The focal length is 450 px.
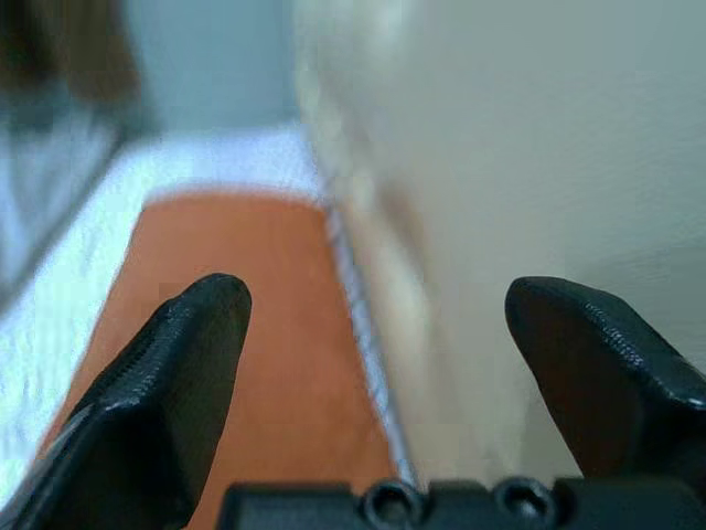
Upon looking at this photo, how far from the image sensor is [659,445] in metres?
0.062

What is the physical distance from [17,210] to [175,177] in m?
0.213

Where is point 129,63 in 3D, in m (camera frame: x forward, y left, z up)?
(0.892, 0.445, 0.394)

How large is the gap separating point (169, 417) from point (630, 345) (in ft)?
0.225

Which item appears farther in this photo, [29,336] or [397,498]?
[29,336]

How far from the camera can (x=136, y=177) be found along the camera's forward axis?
0.718 metres

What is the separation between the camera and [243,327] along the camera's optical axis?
0.100 m

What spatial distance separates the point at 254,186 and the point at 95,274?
0.250m

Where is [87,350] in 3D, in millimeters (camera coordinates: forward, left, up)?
(344, 203, -69)

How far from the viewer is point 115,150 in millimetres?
797

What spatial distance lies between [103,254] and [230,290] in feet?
1.759

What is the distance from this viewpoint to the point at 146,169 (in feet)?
2.423

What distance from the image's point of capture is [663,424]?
0.061 meters

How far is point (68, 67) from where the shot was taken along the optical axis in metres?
0.820

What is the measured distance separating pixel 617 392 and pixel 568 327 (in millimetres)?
15

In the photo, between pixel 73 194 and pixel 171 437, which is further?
pixel 73 194

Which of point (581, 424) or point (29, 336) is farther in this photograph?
point (29, 336)

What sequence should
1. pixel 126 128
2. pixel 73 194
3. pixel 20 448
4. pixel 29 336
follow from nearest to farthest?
pixel 20 448 → pixel 29 336 → pixel 73 194 → pixel 126 128

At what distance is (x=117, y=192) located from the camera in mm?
675

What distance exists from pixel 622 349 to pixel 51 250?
0.644 metres

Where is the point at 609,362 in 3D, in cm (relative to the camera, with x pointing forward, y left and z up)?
(7.0, -4.0, -1.6)

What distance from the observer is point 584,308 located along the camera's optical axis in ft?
0.254

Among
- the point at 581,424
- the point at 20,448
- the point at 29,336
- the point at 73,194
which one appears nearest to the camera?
the point at 581,424
